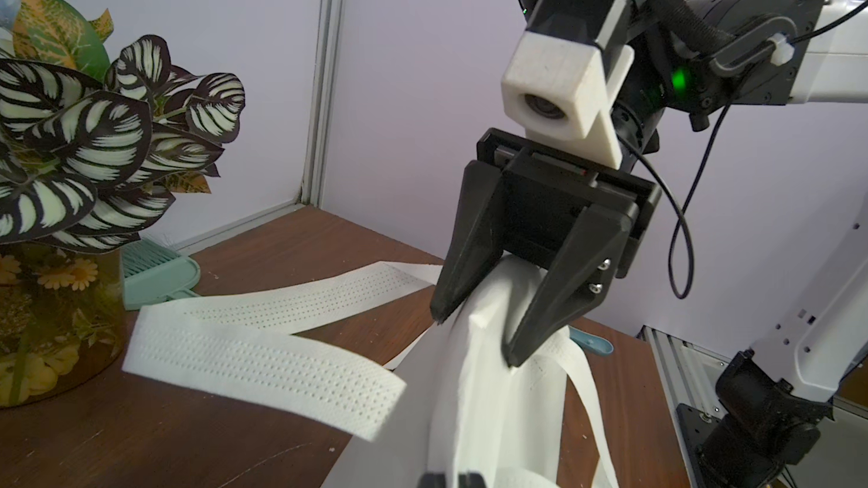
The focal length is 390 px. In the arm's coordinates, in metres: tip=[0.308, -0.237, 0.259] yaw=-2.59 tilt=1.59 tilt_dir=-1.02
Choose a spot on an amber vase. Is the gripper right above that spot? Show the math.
Amber vase: at (4, 318)
Going straight down, the gripper lands at: (454, 482)
Gap right in the picture ≈ -0.306 m
Gap up in the picture ≈ 0.180 m
Picture right, in the arm's axes = (cos(yaw), sin(yaw)) = (cos(-2.59), sin(-2.59)) = (-0.852, -0.524)
Picture up, in the arm's axes = (-sin(yaw), cos(yaw)) = (0.524, -0.852)
Move = gap right × picture right + gap up × picture up = -0.306 × (-0.852, -0.524) + 0.180 × (0.524, -0.852) = (0.355, 0.007) m
Target = tip + move = (0.308, -0.237) + (0.355, 0.007) = (0.663, -0.230) m
Length of the move = √(0.355² + 0.007²) = 0.355 m
Lined up (within 0.02 m)? 0.355 ≥ 0.02, so no
